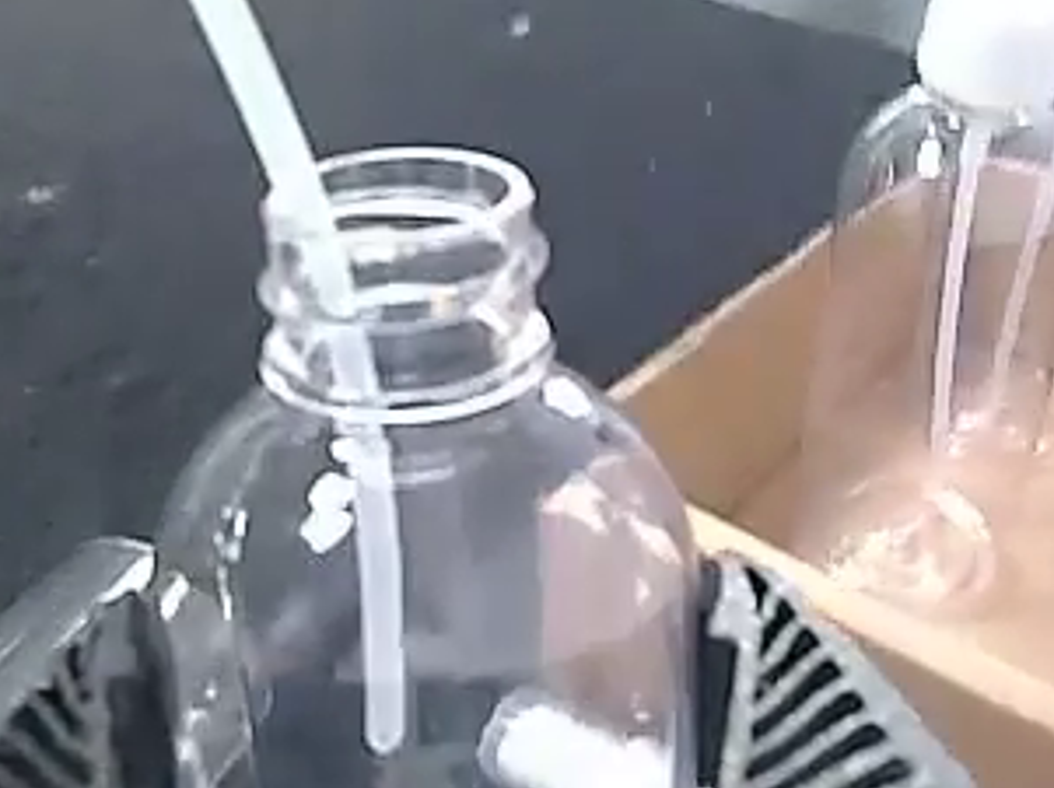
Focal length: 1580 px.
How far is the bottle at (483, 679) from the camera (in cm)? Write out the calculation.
Real size ≈ 3.9 cm
Opposite edges: (173, 679), (688, 679)
Size in the image = 688 − 173 = 515 px
Distance = focal length × real size / size in the image = 1580 × 3.9 / 515 = 12.0 cm
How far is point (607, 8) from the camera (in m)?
0.54
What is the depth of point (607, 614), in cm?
11.6
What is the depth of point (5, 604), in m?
0.31
